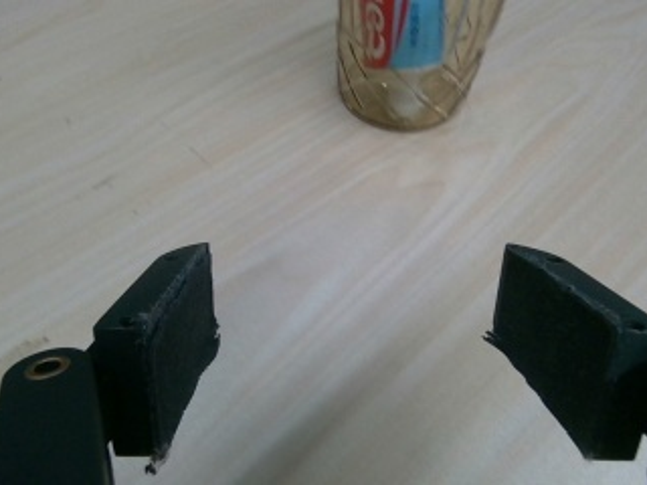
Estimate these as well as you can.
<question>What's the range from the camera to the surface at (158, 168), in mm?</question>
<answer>Depth: 216 millimeters.</answer>
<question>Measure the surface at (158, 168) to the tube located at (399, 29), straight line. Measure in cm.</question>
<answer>Looks like 13.0 centimeters.</answer>
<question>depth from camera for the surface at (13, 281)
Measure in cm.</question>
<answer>About 18.2 centimeters.</answer>
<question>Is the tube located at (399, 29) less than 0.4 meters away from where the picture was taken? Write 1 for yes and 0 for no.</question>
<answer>1</answer>
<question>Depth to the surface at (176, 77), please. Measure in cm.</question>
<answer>I'd say 25.2 centimeters.</answer>
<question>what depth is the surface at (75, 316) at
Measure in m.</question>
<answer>Maybe 0.175 meters.</answer>
